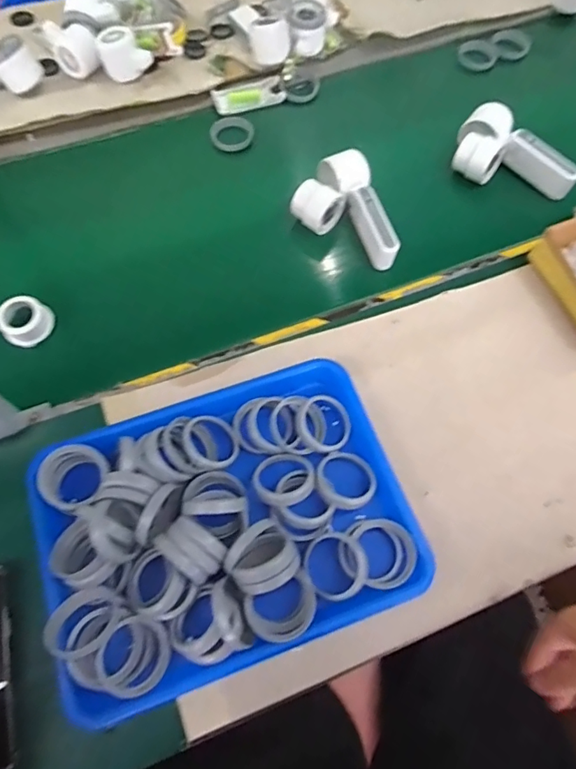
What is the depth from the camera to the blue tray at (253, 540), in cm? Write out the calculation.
Opposite edges: (43, 643), (402, 491)
Physical span across the line of sight ≈ 35.8 cm
Apparent span = sqrt((402 - 43)^2 + (643 - 491)^2) = 390 px
Focal length ≈ 490 px
Depth = focal length * physical span / apparent span = 490 * 35.8 / 390 = 45.0 cm
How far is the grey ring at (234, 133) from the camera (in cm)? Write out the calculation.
Opposite edges: (209, 134), (254, 134)
Physical span across the line of sight ≈ 6.5 cm
Apparent span = 254 - 209 = 45 px
Depth = focal length * physical span / apparent span = 490 * 6.5 / 45 = 70.8 cm
